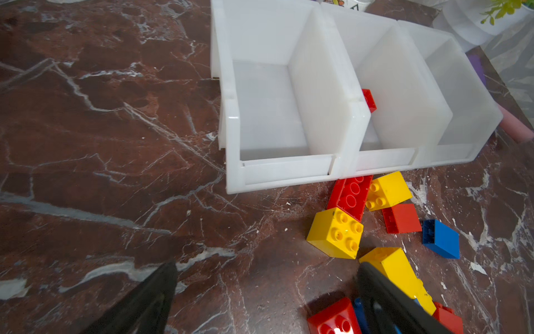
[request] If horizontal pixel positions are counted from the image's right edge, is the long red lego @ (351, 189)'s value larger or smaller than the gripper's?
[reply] smaller
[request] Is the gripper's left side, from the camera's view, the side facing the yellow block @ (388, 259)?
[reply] no
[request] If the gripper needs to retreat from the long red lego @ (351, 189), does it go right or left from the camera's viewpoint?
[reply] left
